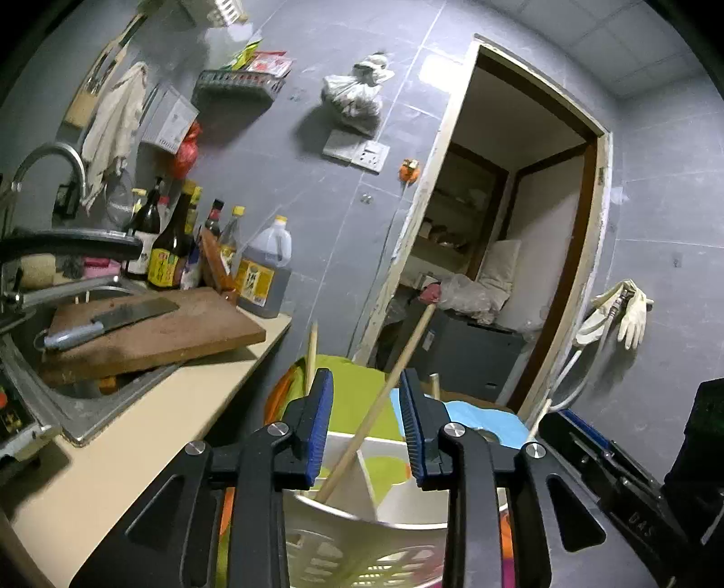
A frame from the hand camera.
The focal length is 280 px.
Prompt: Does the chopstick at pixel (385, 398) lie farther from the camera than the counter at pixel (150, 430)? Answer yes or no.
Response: no

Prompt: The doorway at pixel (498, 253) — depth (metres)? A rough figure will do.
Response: 1.70 metres

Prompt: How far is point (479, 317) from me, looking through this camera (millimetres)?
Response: 1285 millimetres

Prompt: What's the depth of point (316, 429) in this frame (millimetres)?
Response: 85 millimetres

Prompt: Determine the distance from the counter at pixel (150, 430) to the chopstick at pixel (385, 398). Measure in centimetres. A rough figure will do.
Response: 24 centimetres

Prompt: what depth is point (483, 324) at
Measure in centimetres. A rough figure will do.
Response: 124 centimetres

